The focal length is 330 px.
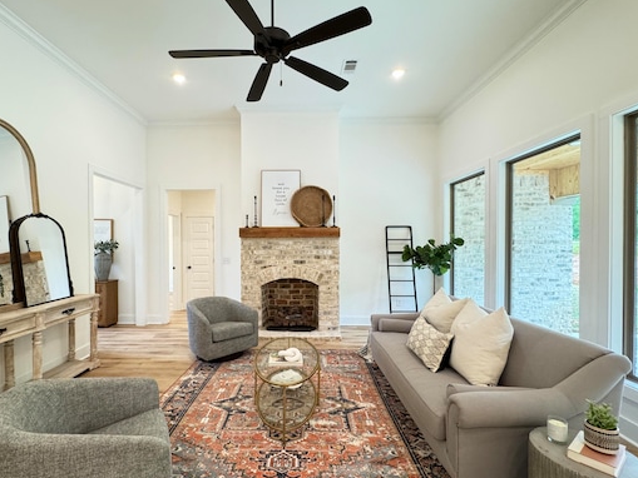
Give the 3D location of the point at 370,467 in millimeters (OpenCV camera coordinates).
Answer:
(297, 1375, 2005)

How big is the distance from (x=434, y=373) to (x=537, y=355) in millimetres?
641

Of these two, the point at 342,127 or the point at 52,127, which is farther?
the point at 342,127

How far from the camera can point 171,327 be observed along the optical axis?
16.8 feet

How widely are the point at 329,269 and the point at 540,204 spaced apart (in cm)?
260

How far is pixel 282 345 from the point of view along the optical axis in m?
3.21

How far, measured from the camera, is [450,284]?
535cm

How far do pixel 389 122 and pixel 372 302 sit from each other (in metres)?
2.89

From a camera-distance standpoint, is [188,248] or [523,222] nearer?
[523,222]

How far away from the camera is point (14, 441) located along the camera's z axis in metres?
1.11

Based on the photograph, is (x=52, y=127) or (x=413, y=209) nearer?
(x=52, y=127)

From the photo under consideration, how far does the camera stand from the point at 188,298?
6.55m

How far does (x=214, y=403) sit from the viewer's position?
2675 mm

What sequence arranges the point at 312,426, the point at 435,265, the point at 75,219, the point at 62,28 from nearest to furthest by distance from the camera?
the point at 312,426 < the point at 62,28 < the point at 75,219 < the point at 435,265

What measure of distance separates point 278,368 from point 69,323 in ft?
7.86

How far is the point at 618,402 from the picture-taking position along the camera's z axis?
74.1 inches

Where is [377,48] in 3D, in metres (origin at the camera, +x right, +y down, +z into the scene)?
(0.56, -1.89, 3.42)

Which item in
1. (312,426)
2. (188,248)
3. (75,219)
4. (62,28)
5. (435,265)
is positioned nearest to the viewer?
(312,426)

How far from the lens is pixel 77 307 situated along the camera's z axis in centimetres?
316

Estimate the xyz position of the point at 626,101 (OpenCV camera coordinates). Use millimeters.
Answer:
(2054, -923, 2488)

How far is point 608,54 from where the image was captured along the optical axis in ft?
8.60

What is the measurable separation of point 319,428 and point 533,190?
3.18 m

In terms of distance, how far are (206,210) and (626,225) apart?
605 centimetres
